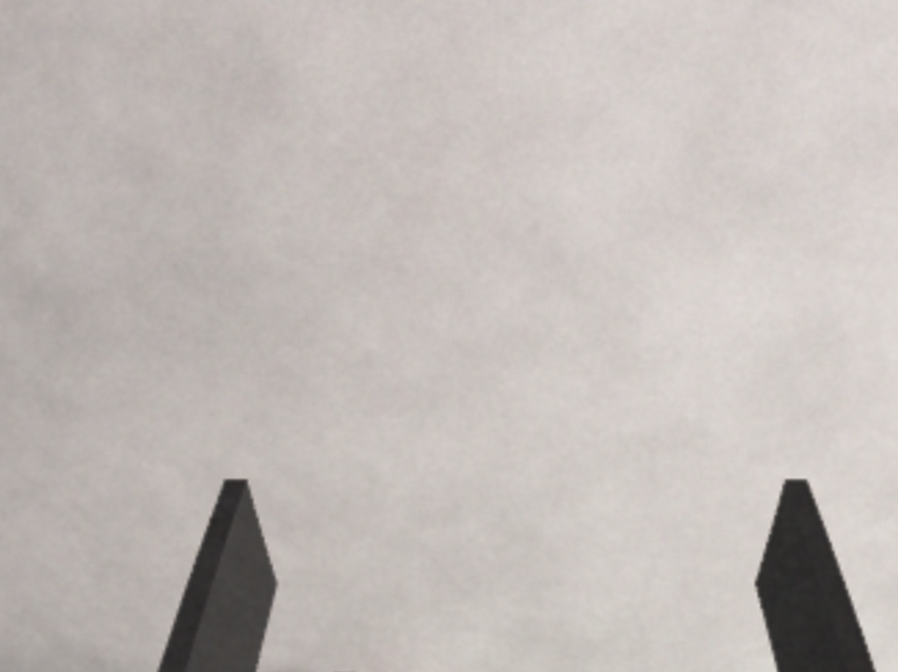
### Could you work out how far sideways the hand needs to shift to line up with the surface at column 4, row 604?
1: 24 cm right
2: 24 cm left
2

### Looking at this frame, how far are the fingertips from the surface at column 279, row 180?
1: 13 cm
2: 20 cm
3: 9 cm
1

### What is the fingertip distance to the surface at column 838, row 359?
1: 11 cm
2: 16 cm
2

